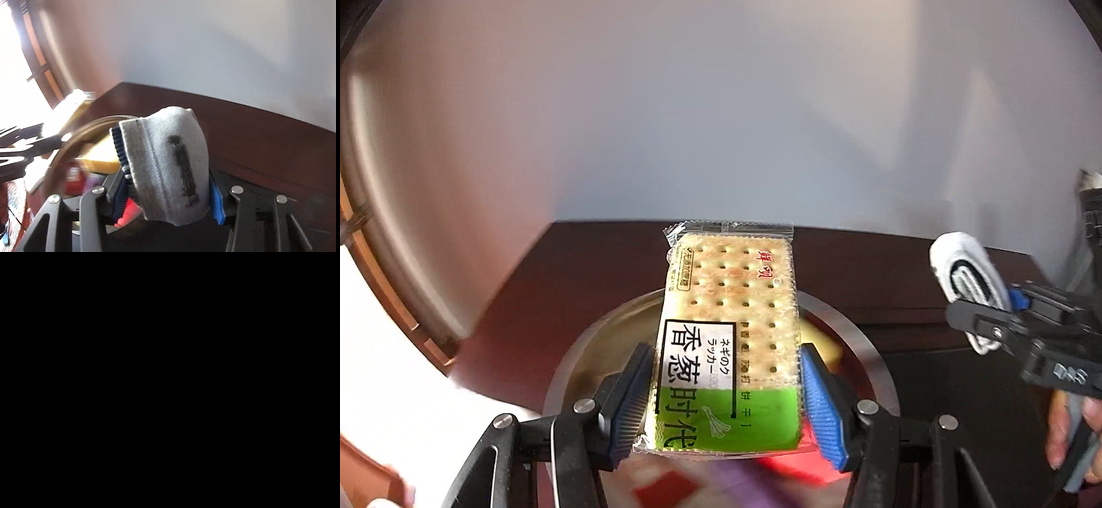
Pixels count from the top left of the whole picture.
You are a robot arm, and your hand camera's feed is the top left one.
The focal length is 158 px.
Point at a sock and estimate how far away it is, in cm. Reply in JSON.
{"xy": [169, 163], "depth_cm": 8.5}
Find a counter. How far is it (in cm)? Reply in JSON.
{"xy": [287, 150], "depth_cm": 25.6}
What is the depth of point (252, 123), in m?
0.34
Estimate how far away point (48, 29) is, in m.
0.88
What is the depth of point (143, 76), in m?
0.59
